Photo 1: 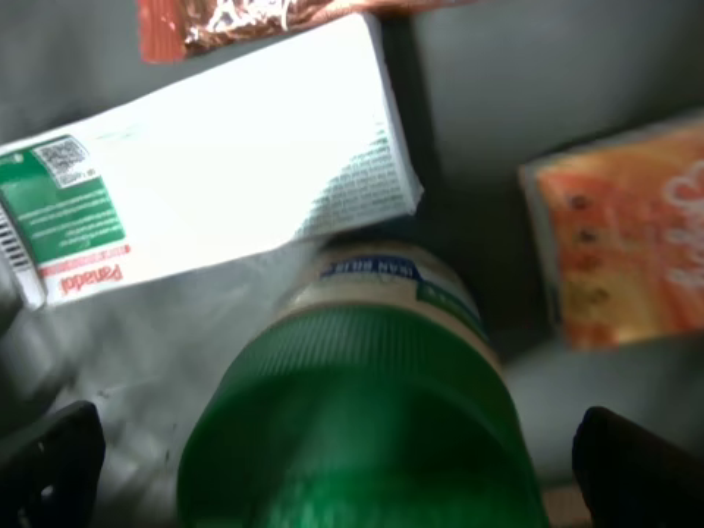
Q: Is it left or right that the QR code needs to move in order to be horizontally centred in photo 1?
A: right
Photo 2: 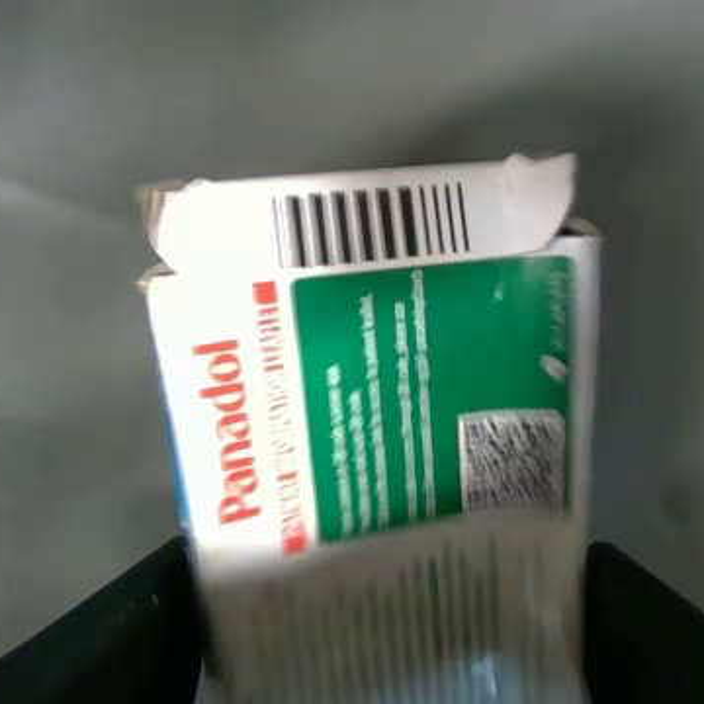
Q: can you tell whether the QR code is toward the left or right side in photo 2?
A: right
